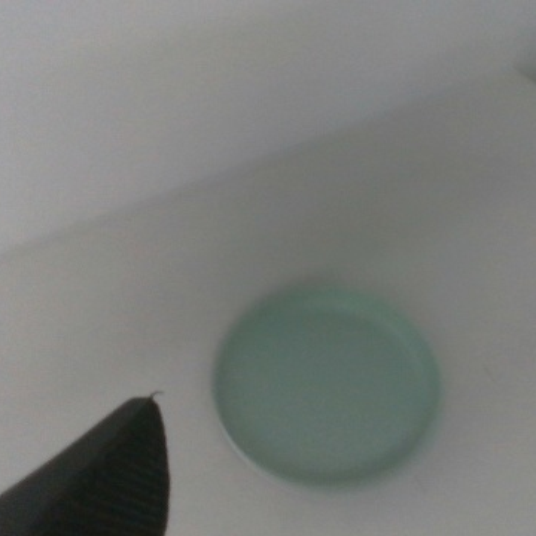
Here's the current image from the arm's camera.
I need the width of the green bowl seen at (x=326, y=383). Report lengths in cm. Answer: Roughly 19.0 cm.
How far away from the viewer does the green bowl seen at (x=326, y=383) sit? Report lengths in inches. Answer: Roughly 22.5 in.
